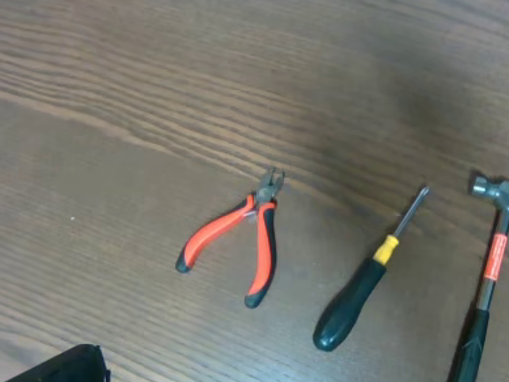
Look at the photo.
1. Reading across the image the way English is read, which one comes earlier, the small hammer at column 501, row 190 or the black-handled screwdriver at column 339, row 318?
The black-handled screwdriver.
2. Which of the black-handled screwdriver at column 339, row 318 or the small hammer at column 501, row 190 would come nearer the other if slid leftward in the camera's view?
The small hammer.
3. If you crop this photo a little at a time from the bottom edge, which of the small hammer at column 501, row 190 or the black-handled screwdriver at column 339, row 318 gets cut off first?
The black-handled screwdriver.
